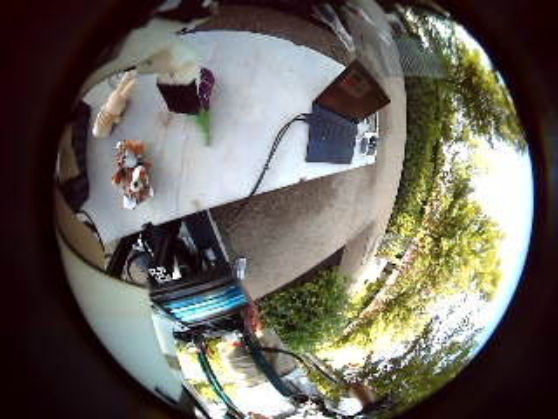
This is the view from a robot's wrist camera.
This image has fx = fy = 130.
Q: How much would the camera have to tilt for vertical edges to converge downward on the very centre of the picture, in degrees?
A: 40
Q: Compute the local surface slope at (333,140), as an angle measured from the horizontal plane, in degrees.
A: 1
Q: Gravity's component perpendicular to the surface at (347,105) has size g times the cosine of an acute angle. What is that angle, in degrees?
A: 56
